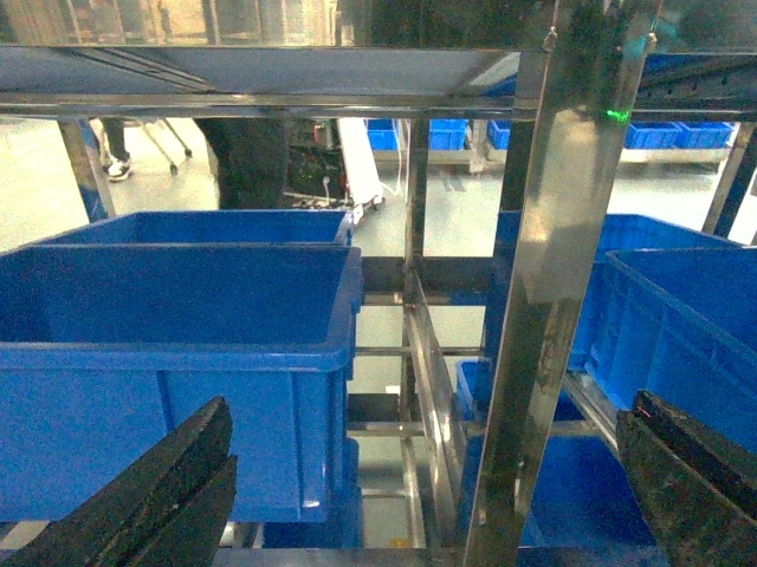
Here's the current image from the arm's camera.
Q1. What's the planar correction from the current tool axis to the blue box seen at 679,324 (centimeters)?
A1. 26.3 centimeters right; 18.0 centimeters down

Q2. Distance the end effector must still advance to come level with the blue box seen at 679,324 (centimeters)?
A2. 29.3 centimeters

